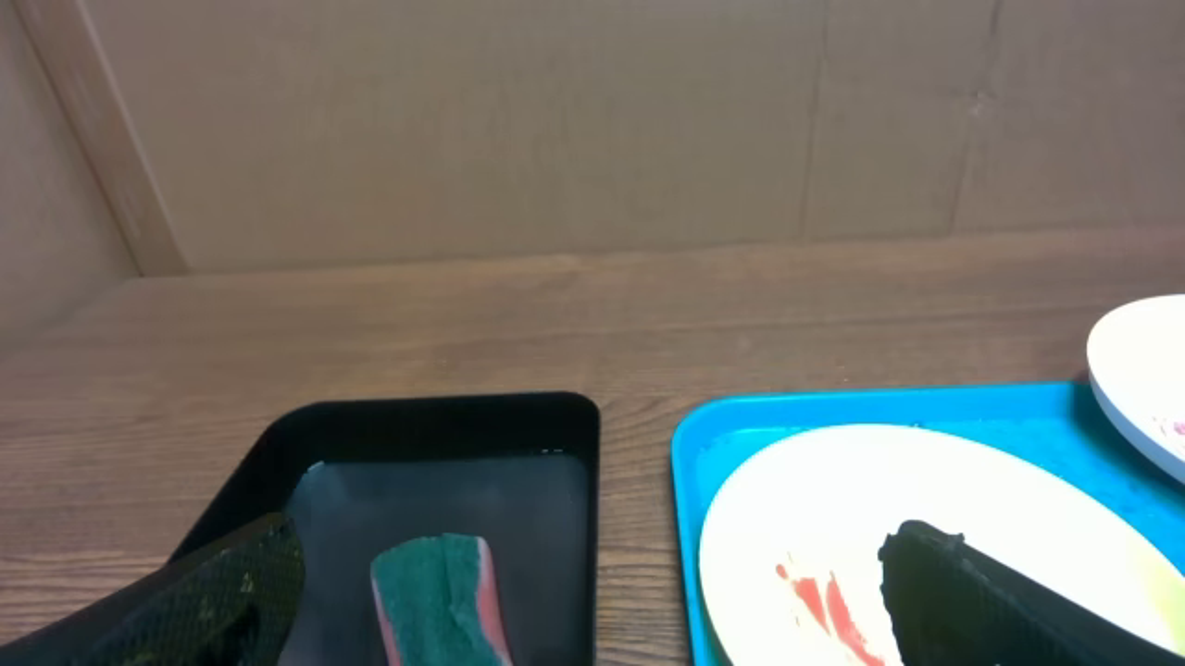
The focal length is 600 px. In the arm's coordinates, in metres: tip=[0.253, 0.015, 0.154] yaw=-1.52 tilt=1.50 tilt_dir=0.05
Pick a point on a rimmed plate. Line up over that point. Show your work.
Rimmed plate: pixel (811, 502)
Going straight down, the gripper lands: below the picture
Offset right in the picture ~ 0.100 m
Offset up in the picture ~ 0.150 m
Picture right, in the arm's axes = (cos(yaw), sin(yaw)) = (cos(-1.52), sin(-1.52)) = (0.051, -0.999)
Picture up, in the arm's axes = (-sin(yaw), cos(yaw)) = (0.999, 0.051)
Move = offset right * picture right + offset up * picture up = 0.100 * (0.051, -0.999) + 0.150 * (0.999, 0.051) = (0.155, -0.092) m
Target = tip + move = (0.253, 0.015) + (0.155, -0.092) = (0.408, -0.077) m
Length of the move = sqrt(0.155**2 + (-0.092)**2) = 0.180 m
Lined up before moving (within 0.02 m)? 0.180 >= 0.02, so no
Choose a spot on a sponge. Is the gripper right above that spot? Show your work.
Sponge: pixel (434, 585)
Going straight down, the gripper lands: below the picture
Offset right in the picture ~ -0.074 m
Offset up in the picture ~ 0.097 m
Picture right, in the arm's axes = (cos(yaw), sin(yaw)) = (cos(-1.52), sin(-1.52)) = (0.051, -0.999)
Picture up, in the arm's axes = (-sin(yaw), cos(yaw)) = (0.999, 0.051)
Move = offset right * picture right + offset up * picture up = -0.074 * (0.051, -0.999) + 0.097 * (0.999, 0.051) = (0.093, 0.079) m
Target = tip + move = (0.253, 0.015) + (0.093, 0.079) = (0.346, 0.094) m
Length of the move = sqrt(0.093**2 + 0.079**2) = 0.122 m
Lined up (within 0.02 m)? 0.122 >= 0.02, so no
